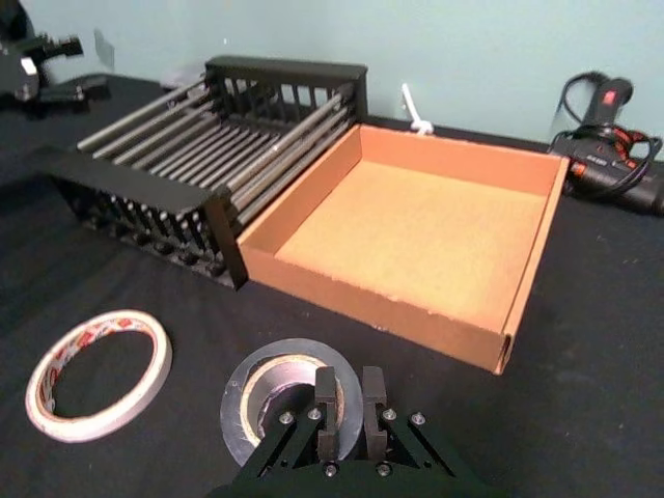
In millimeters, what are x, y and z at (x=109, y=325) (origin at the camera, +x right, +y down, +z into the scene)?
(-169, 53, 305)

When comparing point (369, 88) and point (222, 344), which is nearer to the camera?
point (222, 344)

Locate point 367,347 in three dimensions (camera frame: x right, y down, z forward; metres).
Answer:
(0.022, 0.061, 0.272)

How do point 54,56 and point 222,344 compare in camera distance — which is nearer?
point 222,344

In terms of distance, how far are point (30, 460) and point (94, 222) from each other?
0.229 meters

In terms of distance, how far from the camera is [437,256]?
32.6 centimetres

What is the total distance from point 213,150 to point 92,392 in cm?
30.1

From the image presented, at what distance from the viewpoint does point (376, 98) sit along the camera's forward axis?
0.519 meters

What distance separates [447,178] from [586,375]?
8.75 inches

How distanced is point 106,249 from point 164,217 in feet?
0.218

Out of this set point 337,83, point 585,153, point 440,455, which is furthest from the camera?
point 337,83

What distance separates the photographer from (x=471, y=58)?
1.408 ft

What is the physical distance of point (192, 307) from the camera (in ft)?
1.046

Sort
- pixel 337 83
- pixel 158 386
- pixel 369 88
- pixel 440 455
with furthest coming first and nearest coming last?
pixel 369 88 → pixel 337 83 → pixel 158 386 → pixel 440 455

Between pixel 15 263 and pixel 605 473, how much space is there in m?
0.494

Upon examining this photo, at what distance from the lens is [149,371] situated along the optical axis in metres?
0.265

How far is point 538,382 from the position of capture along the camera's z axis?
240 mm

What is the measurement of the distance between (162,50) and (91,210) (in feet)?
1.382

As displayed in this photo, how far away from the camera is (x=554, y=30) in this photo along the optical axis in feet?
1.232

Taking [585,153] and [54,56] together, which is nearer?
[585,153]

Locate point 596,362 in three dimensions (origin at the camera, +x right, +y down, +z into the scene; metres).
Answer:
(0.158, 0.065, 0.244)

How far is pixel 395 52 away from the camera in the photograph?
46.8 centimetres

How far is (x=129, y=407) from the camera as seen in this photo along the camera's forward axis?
25.0cm
